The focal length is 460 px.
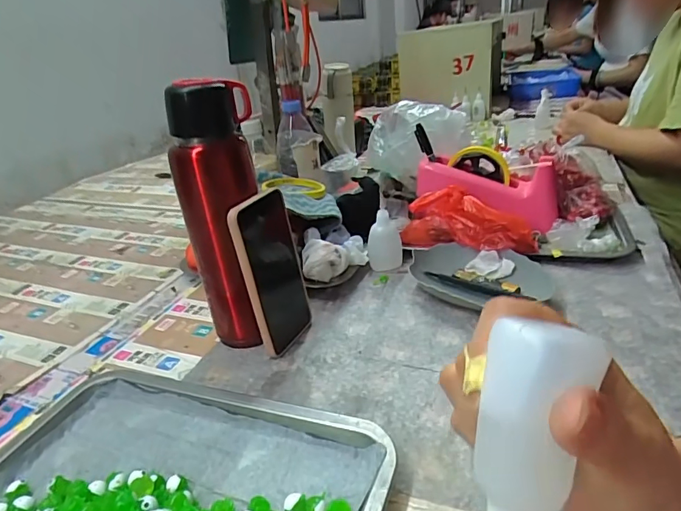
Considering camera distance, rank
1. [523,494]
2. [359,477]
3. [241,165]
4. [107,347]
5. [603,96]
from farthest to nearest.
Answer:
[603,96] > [107,347] > [241,165] > [359,477] > [523,494]

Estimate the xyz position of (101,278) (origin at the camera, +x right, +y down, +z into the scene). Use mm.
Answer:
(-355, 35, 684)

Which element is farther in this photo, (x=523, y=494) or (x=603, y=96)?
(x=603, y=96)

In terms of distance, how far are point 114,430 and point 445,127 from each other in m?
0.563

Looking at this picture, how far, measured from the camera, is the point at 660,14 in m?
1.048

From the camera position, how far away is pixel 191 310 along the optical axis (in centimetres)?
57.9

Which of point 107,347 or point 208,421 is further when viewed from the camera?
point 107,347

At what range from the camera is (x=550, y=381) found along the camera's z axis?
144mm

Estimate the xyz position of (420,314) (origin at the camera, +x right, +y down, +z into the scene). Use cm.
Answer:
(8.9, 6.6, 51.3)

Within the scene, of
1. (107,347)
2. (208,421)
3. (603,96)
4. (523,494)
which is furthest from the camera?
(603,96)

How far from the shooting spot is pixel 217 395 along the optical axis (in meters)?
0.402

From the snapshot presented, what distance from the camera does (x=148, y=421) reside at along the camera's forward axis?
41.0 cm

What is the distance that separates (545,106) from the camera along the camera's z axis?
46.71 inches

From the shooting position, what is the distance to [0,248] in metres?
0.811

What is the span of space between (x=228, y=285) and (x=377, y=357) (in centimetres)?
16.8

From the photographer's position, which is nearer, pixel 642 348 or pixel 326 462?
pixel 326 462

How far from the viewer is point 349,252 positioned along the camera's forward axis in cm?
57.5

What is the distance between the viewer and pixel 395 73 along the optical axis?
1.659 metres

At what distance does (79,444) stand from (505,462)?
1.249ft

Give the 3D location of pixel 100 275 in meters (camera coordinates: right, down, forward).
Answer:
(-0.362, 0.031, 0.692)

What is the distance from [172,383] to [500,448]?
1.140 feet

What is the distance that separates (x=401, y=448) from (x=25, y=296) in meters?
0.581

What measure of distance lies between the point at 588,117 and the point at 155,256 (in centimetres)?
93.4
